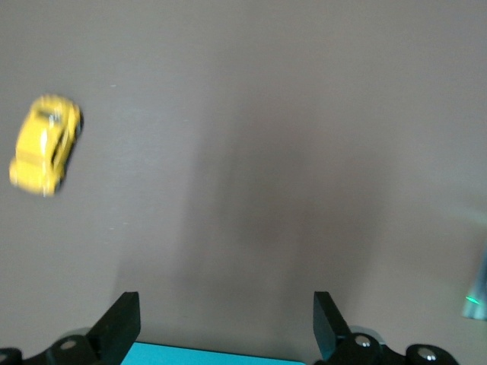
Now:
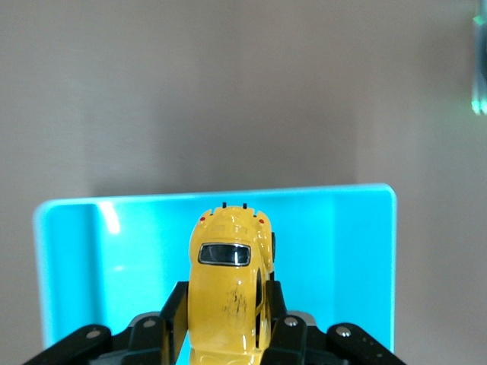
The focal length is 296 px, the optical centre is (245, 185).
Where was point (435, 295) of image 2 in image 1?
out of view
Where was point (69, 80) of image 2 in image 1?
[115, 244]
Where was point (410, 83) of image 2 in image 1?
[408, 286]
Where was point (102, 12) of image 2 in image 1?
[156, 195]
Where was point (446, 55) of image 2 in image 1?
[450, 267]
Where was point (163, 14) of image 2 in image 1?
[205, 203]
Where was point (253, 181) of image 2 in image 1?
[240, 346]
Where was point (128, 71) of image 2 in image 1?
[164, 244]
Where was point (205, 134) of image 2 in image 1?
[211, 303]
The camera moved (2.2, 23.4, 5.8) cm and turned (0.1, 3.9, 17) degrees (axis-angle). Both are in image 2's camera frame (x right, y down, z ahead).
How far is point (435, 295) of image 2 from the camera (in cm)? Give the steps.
Same point in image 1: out of view, so can't triangulate
Depth ≈ 46.0 cm
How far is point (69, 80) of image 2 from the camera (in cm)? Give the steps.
Same point in image 1: (115, 244)
Lens distortion: small
With the camera's turn undone = (115, 244) rotated by (-0.1, -3.9, -17) degrees = (115, 286)
Disparity in y = 286 − 80 = 206 px
Pixels from centre = 286 − 185 = 101 px
Depth = (focal length × move down − pixels from centre × move ahead) / disparity = (296 × 23.4 − 101 × 5.8) / 206 = (6926.4 − 585.8) / 206 = 6340.6 / 206 = 30.8 cm
